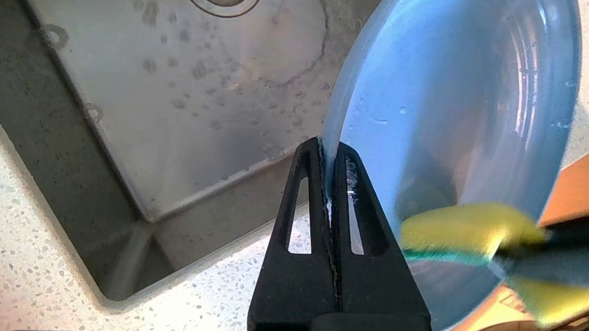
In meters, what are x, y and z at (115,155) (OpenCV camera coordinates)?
(-0.230, -0.012, 0.432)

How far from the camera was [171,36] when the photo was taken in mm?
451

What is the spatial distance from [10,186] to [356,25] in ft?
1.572

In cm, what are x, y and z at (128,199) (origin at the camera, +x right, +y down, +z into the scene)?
(-21.6, 4.5, 43.7)

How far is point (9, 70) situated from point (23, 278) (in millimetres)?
178

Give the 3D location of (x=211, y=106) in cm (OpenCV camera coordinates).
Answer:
(-11.5, -8.2, 47.1)

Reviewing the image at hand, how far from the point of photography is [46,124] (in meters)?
0.308

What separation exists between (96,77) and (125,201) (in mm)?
161

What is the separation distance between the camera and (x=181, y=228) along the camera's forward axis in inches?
15.52

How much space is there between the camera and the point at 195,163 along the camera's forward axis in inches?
18.29

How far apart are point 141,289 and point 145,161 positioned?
0.222 m

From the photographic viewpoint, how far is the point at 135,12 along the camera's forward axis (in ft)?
1.431

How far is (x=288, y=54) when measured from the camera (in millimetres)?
506

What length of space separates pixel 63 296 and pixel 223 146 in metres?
0.270

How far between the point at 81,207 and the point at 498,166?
34.3 cm

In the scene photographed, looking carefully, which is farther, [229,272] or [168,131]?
[168,131]

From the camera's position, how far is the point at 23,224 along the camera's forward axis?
0.242m

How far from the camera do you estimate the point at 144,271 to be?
0.294m

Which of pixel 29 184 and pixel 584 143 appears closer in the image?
pixel 29 184

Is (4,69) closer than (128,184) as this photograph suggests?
Yes

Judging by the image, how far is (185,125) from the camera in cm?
46.0
